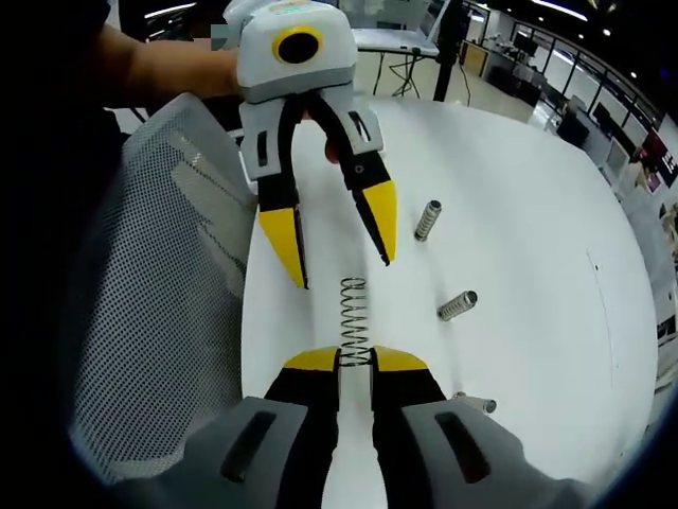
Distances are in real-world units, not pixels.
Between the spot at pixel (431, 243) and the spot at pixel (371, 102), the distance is 14 inches.
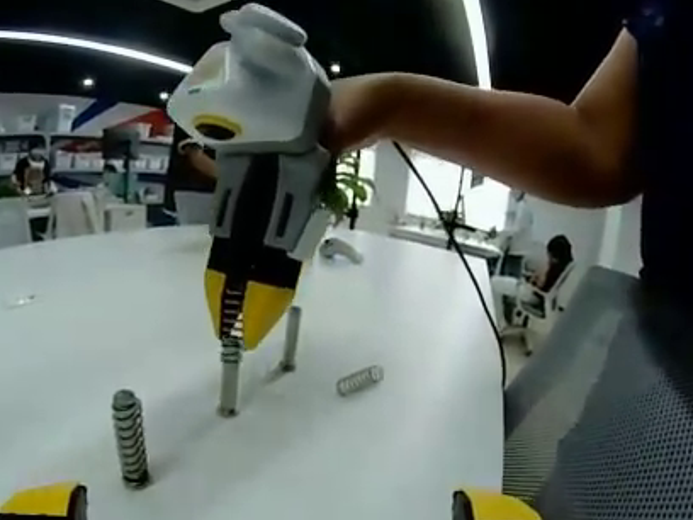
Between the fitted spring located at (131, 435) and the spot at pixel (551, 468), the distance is 11 inches.
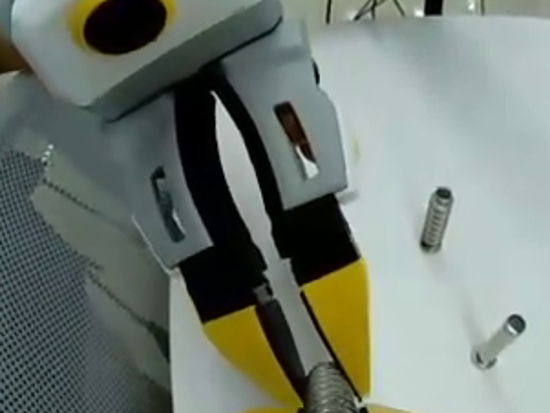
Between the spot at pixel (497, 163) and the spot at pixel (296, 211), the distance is 11 inches.
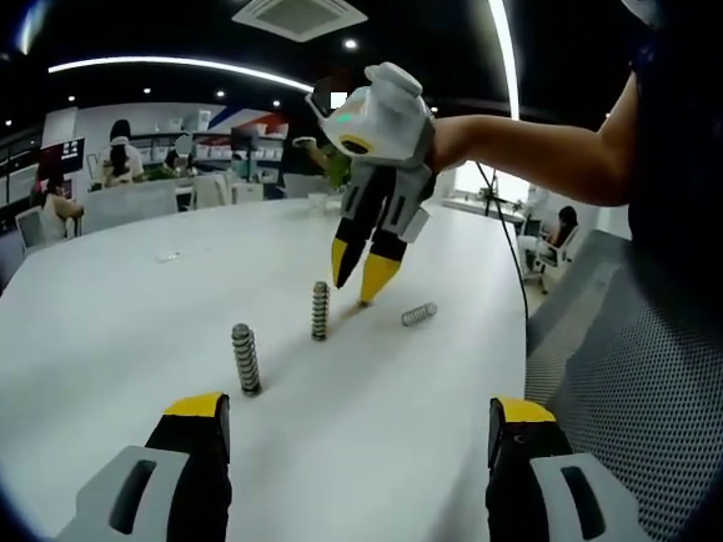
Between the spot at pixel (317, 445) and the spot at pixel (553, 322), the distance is 12 inches.
